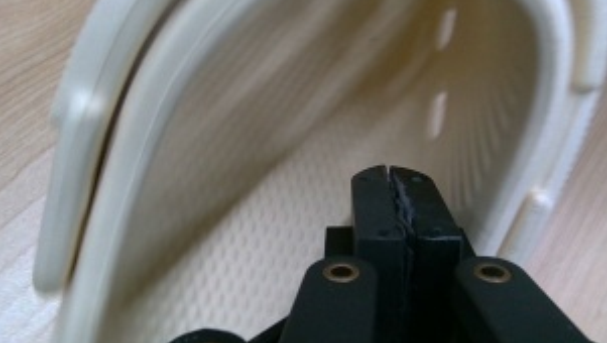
- How much extra distance from the camera does pixel (x=289, y=122) have compared with pixel (x=361, y=291), in inches? No need to be exact. Answer in a sentence.
- Subtracting the depth of pixel (x=361, y=291) from that of pixel (x=289, y=122) gives 3 in.
- How far back from the lens is pixel (x=327, y=164), in inches? No need to be exact. Answer in a sentence.
- From the lens, pixel (x=327, y=164) is about 6 in away.
- Say the depth of pixel (x=27, y=116). Use inches. No need to be exact. Answer in a sentence.
- Seen from the camera, pixel (x=27, y=116) lies at a depth of 6 in.
- Quick one: depth of pixel (x=380, y=216), in inches? No need to be exact. Answer in a sentence.
- The camera depth at pixel (x=380, y=216) is 3 in.
- Is pixel (x=317, y=239) or is pixel (x=240, y=321) the farther one from the camera? Answer in a sentence.
- In terms of distance to the camera, between pixel (x=317, y=239) and pixel (x=240, y=321) the larger belongs to pixel (x=317, y=239).
